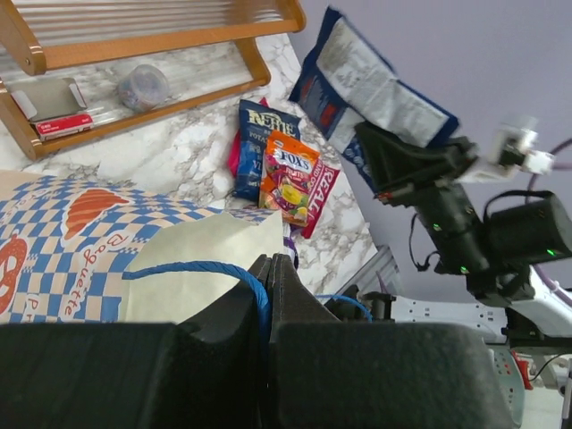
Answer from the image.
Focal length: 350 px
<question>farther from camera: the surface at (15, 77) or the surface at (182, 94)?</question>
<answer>The surface at (182, 94)</answer>
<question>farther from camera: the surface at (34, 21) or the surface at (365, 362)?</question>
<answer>The surface at (34, 21)</answer>
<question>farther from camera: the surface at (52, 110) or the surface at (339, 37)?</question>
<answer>The surface at (52, 110)</answer>
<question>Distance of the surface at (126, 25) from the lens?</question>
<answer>Around 42.0 cm</answer>
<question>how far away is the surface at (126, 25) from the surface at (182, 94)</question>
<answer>Around 21.5 cm</answer>
